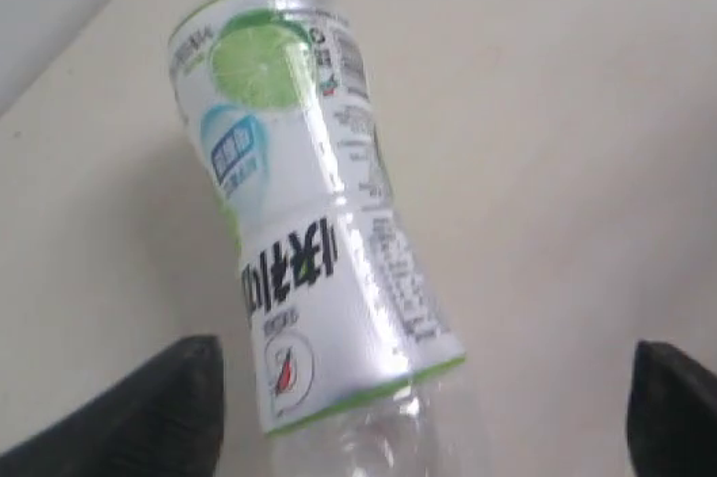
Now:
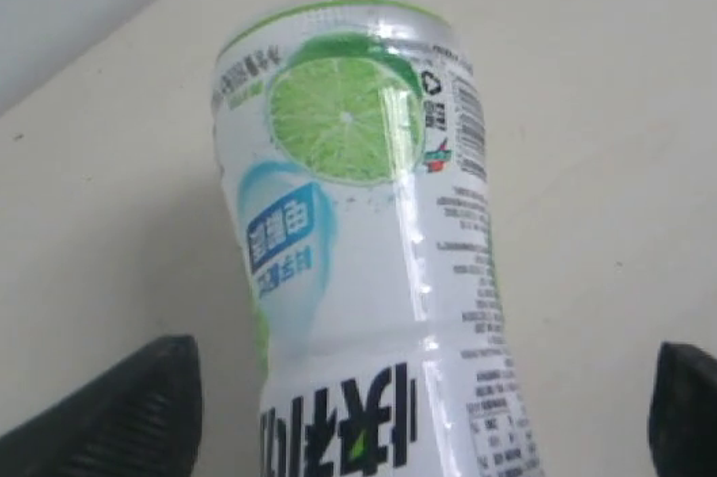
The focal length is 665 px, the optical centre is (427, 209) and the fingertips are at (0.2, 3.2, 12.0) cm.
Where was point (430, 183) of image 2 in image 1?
[326, 104]
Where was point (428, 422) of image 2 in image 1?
[343, 248]
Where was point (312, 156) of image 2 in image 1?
[246, 96]
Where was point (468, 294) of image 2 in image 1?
[362, 173]
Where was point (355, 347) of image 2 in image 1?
[293, 213]
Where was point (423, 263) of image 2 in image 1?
[329, 155]
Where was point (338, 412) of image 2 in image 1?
[287, 253]
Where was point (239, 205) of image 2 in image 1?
[202, 140]
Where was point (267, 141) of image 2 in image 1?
[214, 92]
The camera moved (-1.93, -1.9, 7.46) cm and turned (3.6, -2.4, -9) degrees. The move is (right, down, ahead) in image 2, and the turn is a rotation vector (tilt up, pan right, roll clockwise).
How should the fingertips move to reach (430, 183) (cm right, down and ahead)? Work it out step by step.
Match in image 1: (326, 104)
Lens distortion: small
With the camera's turn undone = (326, 104) rotated by (-3.6, 2.4, 9) degrees = (369, 135)
Disparity in x = 369 − 430 = -61 px
Pixels from centre = 369 − 427 = -58 px
Depth = (focal length × move right − pixels from centre × move ahead) ÷ disparity = (665 × (-1.93) − (-58) × 7.46) ÷ (-61) = (-1283.45 − (-432.68)) ÷ (-61) = -850.77 ÷ (-61) = 13.9 cm
Right of the camera = (x − centre x) × depth ÷ focal length = (430 − 427) × 13.9 ÷ 665 = 0.1 cm
Down from the camera = (y − centre y) × depth ÷ focal length = (183 − 209) × 13.9 ÷ 665 = -0.5 cm
From the fingertips = (right, down, depth) − fingertips = (0.1, -0.5, 13.9) − (0.2, 3.2, 12.0) = (-0.1, -3.7, 1.9) cm
Between the fingers? no
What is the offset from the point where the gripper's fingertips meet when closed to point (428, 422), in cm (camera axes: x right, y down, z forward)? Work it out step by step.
Match in image 1: (343, 248)
Lens distortion: small
With the camera's turn undone = (343, 248) rotated by (-3.6, 2.4, 9) degrees = (362, 278)
Disparity in y = 278 − 422 = -144 px
Pixels from centre = 278 − 209 = 69 px
Depth = (focal length × move down − pixels from centre × move ahead) ÷ disparity = (665 × (-1.9) − 69 × 7.46) ÷ (-144) = (-1263.5 − 514.74) ÷ (-144) = -1778.24 ÷ (-144) = 12.3 cm
Right of the camera = (x − centre x) × depth ÷ focal length = (428 − 427) × 12.3 ÷ 665 = 0.0 cm
Down from the camera = (y − centre y) × depth ÷ focal length = (422 − 209) × 12.3 ÷ 665 = 3.9 cm
From the fingertips = (right, down, depth) − fingertips = (0.0, 3.9, 12.3) − (0.2, 3.2, 12.0) = (-0.2, 0.7, 0.3) cm
Between the fingers? yes
